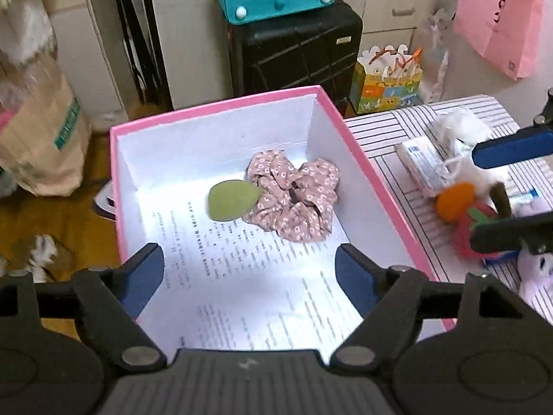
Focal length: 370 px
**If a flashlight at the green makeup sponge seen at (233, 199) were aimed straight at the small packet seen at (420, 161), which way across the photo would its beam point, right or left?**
right

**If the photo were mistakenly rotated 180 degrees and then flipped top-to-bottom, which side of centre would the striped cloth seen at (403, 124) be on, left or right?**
left

